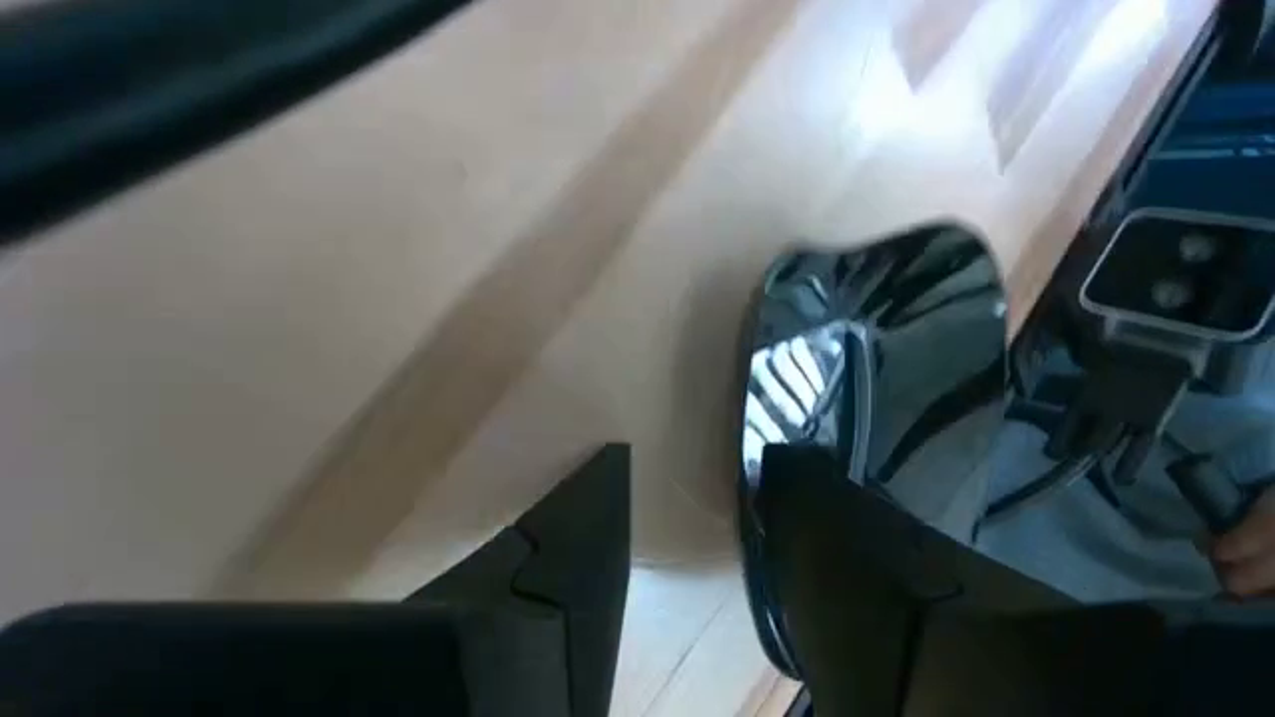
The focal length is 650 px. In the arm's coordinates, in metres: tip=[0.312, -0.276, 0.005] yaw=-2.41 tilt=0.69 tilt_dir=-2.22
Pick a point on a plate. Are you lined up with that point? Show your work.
Plate: at (887, 369)
Spot straight below the gripper: (652, 456)
Offset right in the image ≈ 0.052 m
Offset up in the image ≈ 0.011 m
Image right, in the arm's axes = (cos(yaw), sin(yaw)) = (cos(-2.41), sin(-2.41)) = (-0.744, -0.668)
Image up, in the arm's axes = (-sin(yaw), cos(yaw)) = (0.668, -0.744)
Move = offset right × image right + offset up × image up = 0.052 × (-0.744, -0.668) + 0.011 × (0.668, -0.744) = (-0.031, -0.043) m
Goal = tip + move = (0.312, -0.276) + (-0.031, -0.043) = (0.281, -0.319) m
Distance to move = √((-0.031)² + (-0.043)²) = 0.053 m
Lined up (within 0.02 m)? 0.053 ≥ 0.02, so no
